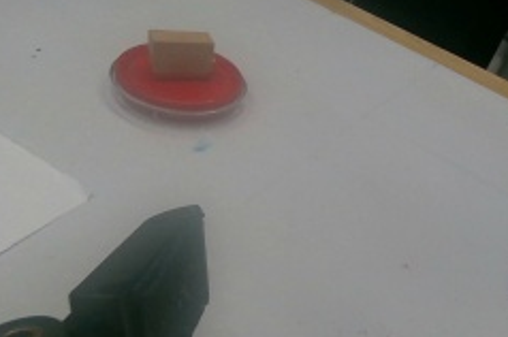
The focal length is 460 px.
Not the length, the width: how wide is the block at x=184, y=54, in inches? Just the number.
1.4

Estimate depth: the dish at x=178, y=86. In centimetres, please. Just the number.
27.2

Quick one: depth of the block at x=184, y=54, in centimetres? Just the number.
26.6

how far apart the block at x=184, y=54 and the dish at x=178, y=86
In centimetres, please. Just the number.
1.9

